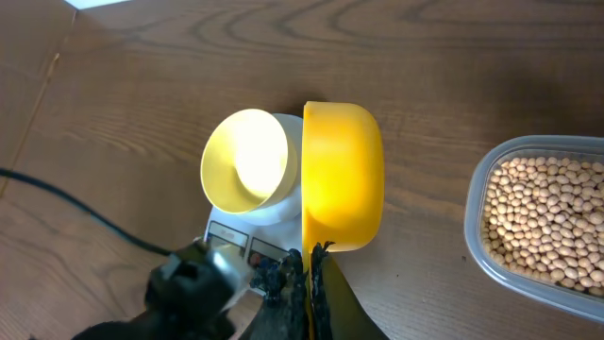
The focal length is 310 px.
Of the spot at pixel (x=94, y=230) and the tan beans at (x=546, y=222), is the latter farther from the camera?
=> No.
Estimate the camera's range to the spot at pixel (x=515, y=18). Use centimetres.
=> About 32.7 cm from the camera.
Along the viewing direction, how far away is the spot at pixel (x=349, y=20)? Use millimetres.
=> About 422 mm from the camera.
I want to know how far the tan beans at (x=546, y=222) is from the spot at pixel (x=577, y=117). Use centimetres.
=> Around 12.6 cm, point to point.
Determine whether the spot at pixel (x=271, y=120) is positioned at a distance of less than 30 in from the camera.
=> Yes.
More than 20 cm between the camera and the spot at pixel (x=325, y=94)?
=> Yes.
